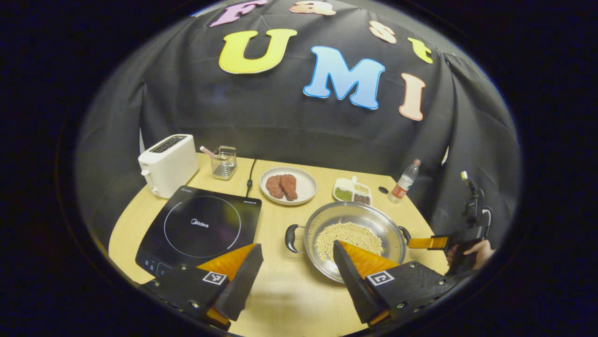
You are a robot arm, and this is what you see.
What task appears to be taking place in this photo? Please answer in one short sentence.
A cooking task appears to be in progress or in preparation.
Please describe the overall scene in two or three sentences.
A light wooden table stands before a black fabric backdrop decorated with large colourful letters. Various kitchen items rest on the table, including a cooktop, a metal pan, a white toaster-like appliance, a plate of reddish-brown food and a bottle. Two gripper jaws with orange and black parts extend into the foreground.
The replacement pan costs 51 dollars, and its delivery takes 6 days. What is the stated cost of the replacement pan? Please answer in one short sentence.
The replacement pan costs 51 dollars.
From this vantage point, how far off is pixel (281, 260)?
11.8in.
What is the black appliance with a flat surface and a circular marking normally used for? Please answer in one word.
Cooking
